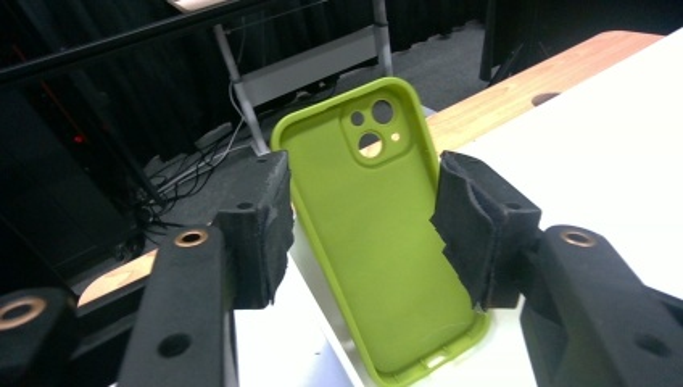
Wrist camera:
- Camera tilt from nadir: 51 degrees
